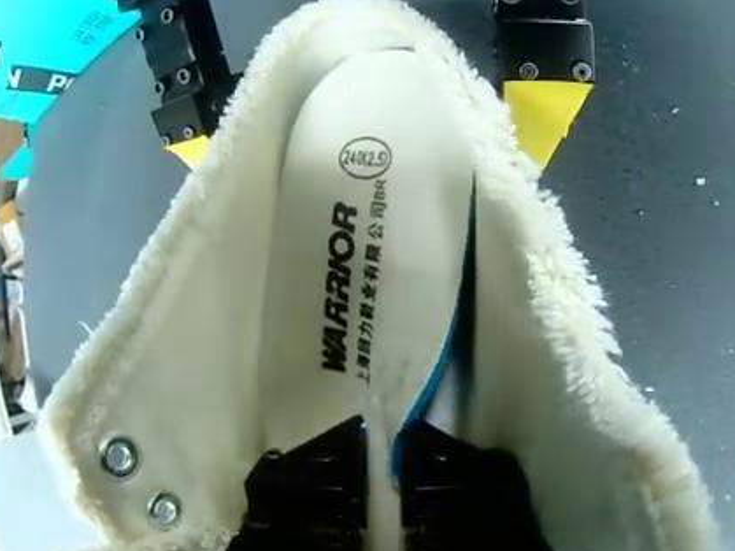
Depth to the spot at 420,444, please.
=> Looks like 8 cm.
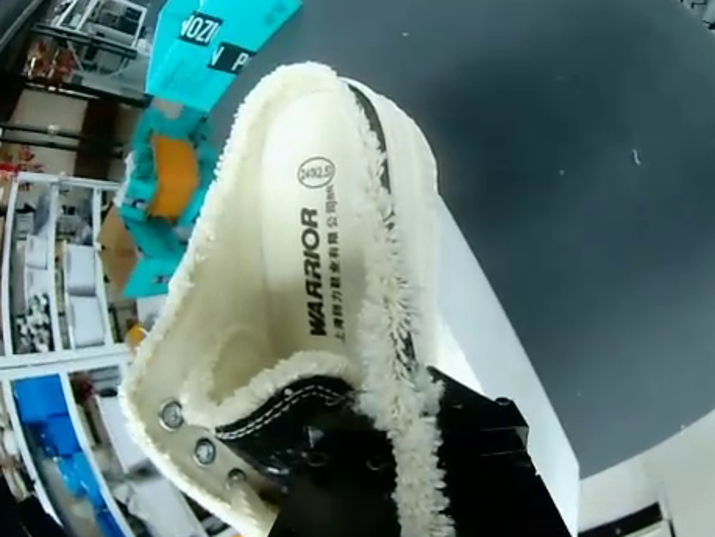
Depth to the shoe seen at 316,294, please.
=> Looks like 12 cm.
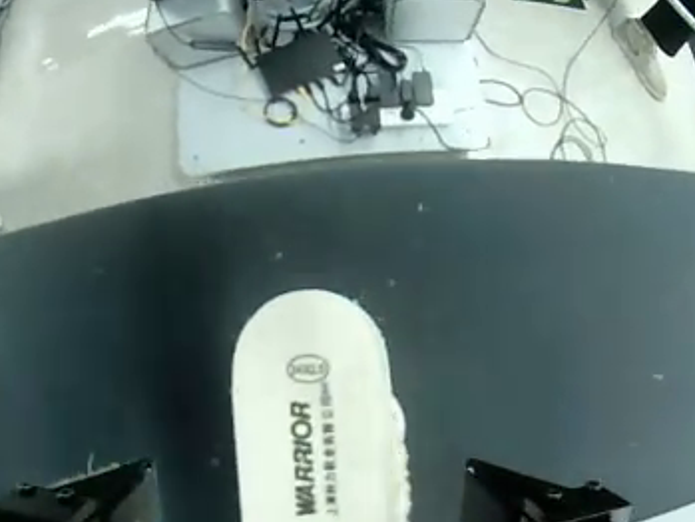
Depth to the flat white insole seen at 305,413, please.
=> Looks like 16 cm.
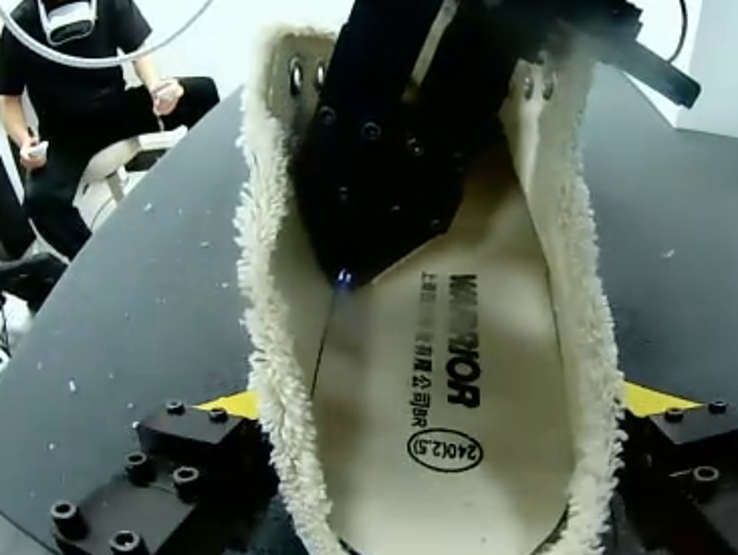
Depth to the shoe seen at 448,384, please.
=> Looks like 11 cm.
